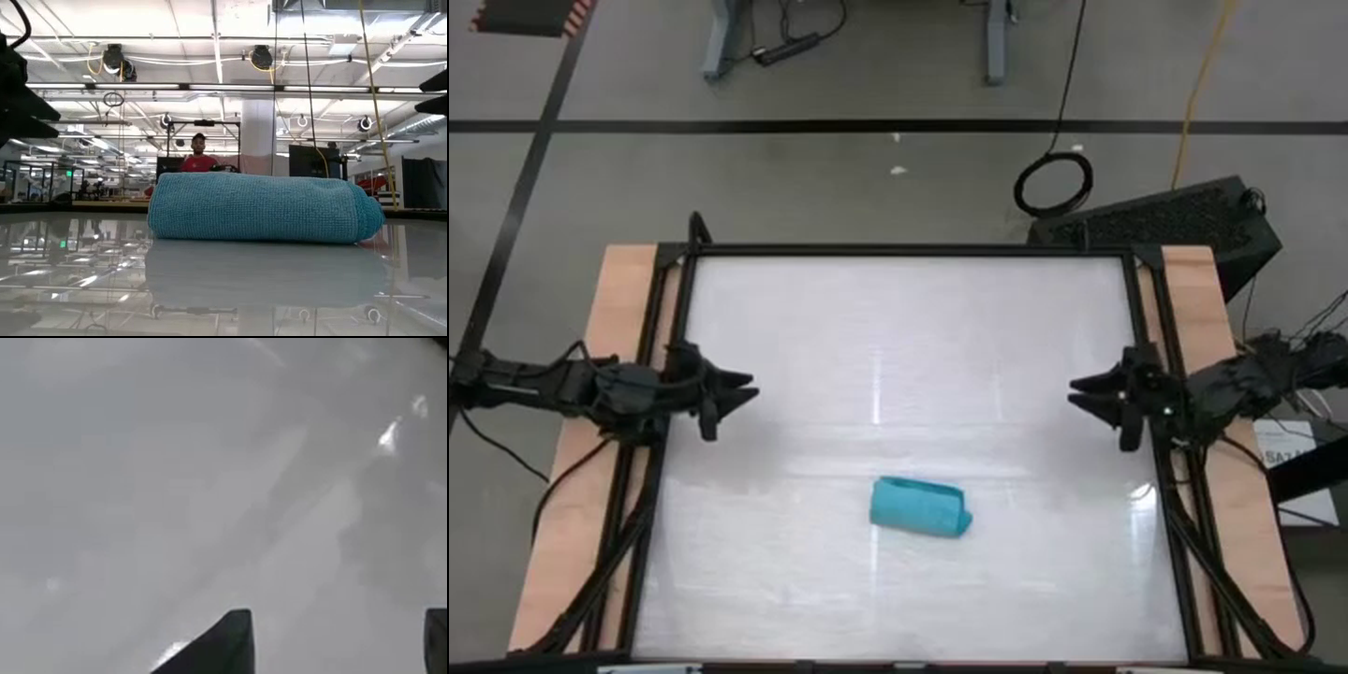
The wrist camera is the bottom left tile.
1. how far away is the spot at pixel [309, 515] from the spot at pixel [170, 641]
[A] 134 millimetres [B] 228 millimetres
A
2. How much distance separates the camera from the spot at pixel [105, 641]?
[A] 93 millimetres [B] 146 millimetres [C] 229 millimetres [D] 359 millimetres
C
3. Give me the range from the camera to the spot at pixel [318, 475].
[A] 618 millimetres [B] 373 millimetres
B
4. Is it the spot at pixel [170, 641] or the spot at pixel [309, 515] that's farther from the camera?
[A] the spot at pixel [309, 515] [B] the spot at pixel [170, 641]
A
